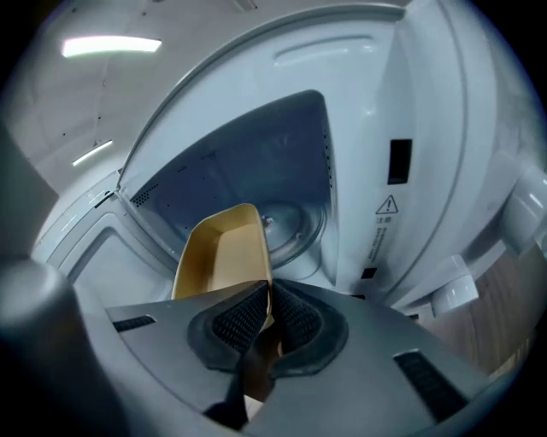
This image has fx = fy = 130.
Compute the depth difference, pixel x=294, y=226 minus pixel x=303, y=241.
Roughly 3.6 cm.
i need the depth for pixel x=169, y=286
Approximately 20.2 cm.
Could you work out the distance between pixel x=169, y=286 and pixel x=303, y=241?
27.9 cm
What distance is pixel x=374, y=168 from the camera at?
The camera is 4.8 cm from pixel x=374, y=168.
What's the distance from my viewpoint to pixel x=340, y=269?
Pixel x=340, y=269 sits about 10.6 cm away.
What distance is there between pixel x=259, y=252 and pixel x=374, y=168?
Best guess: 14.2 cm.
